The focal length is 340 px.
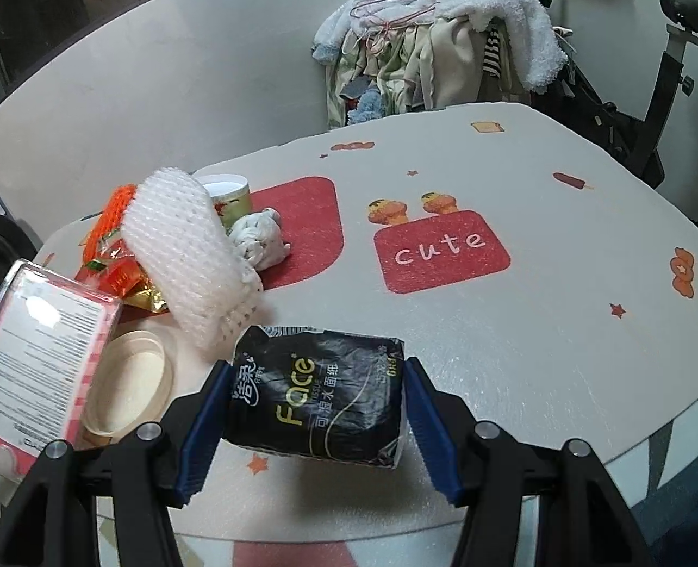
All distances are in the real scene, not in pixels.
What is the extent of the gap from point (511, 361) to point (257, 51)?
118.0cm

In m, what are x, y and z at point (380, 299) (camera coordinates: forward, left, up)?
(0.223, -0.021, -0.010)

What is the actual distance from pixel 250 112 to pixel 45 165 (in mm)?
825

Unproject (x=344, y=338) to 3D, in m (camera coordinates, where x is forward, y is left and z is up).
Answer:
(0.124, 0.002, -0.021)

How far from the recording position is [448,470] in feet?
0.221

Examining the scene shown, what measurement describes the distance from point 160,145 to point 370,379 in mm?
1210

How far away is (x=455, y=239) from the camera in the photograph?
0.248 metres

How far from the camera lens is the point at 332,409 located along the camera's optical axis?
0.106 meters

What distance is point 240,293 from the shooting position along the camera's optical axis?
201mm

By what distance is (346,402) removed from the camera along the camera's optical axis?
0.353ft

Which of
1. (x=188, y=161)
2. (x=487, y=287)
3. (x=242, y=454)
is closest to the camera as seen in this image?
(x=242, y=454)

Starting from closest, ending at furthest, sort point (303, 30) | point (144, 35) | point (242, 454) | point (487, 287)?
point (242, 454)
point (487, 287)
point (144, 35)
point (303, 30)

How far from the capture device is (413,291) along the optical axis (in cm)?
22.1

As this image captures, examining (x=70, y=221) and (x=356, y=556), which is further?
(x=70, y=221)

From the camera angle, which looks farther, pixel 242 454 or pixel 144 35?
pixel 144 35

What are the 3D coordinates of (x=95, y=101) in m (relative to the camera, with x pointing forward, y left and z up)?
(0.767, 0.848, 0.632)

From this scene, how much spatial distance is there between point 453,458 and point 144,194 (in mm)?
238

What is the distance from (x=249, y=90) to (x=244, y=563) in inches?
48.20

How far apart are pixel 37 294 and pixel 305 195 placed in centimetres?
28.2

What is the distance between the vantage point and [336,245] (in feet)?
0.896

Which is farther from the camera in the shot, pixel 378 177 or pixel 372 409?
pixel 378 177

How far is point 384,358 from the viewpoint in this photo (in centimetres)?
11.8

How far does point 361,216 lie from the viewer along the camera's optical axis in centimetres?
29.7
